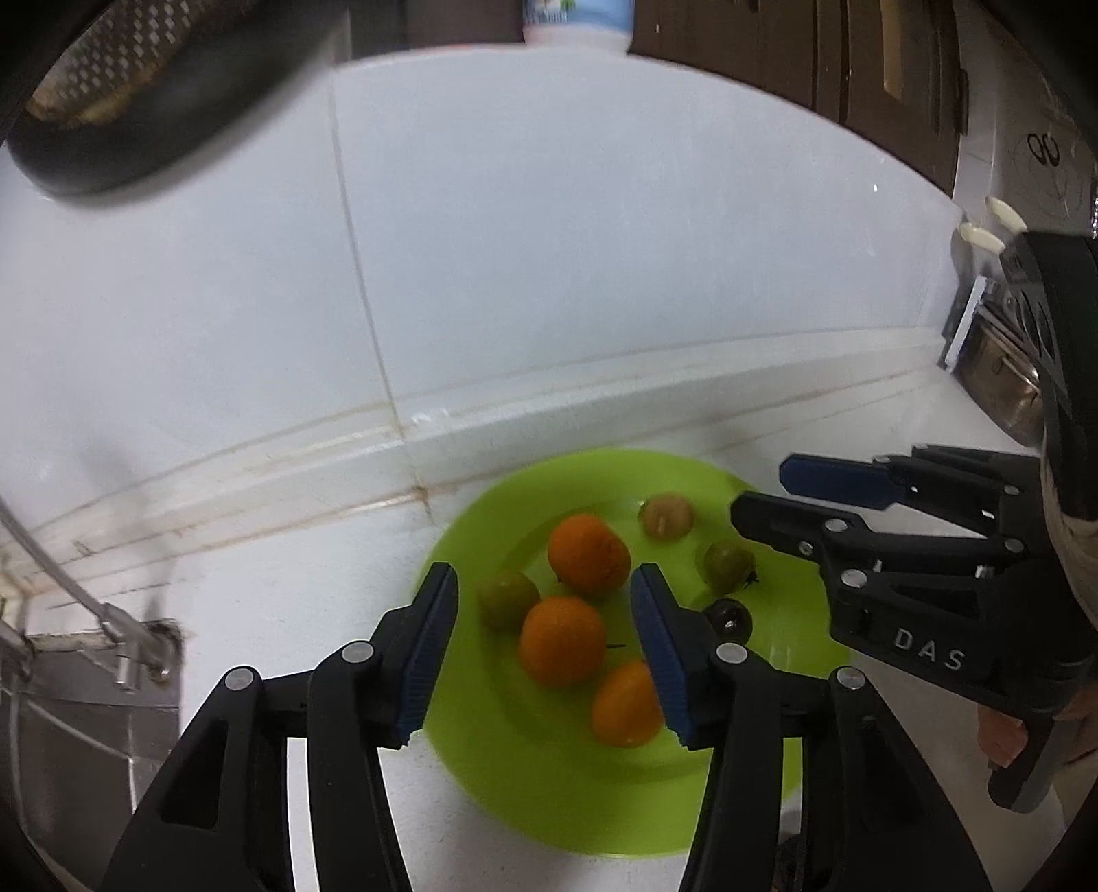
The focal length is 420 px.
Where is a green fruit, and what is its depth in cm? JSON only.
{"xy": [508, 595], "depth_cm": 18.2}
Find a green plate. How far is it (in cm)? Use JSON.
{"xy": [520, 744], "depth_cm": 14.8}
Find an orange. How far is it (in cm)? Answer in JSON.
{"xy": [562, 642], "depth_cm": 15.7}
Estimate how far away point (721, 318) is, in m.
0.27
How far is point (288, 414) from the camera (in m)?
0.21
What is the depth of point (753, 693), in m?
0.06
